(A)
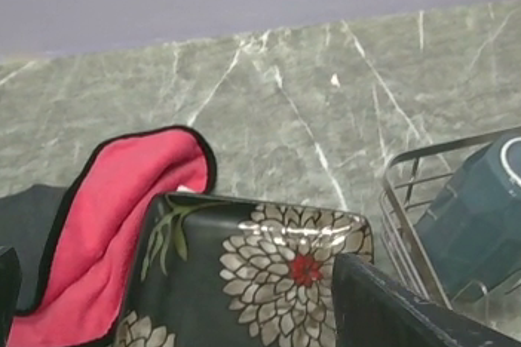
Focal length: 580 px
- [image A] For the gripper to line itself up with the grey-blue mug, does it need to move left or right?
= right
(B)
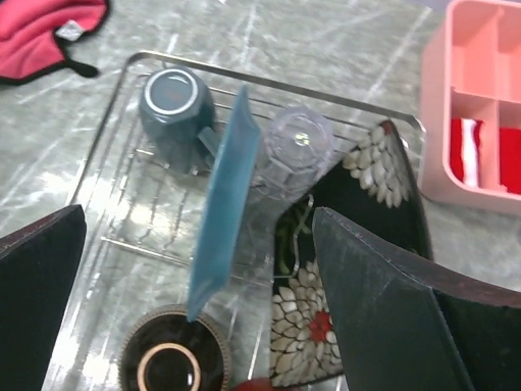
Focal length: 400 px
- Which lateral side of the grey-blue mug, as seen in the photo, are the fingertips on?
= right
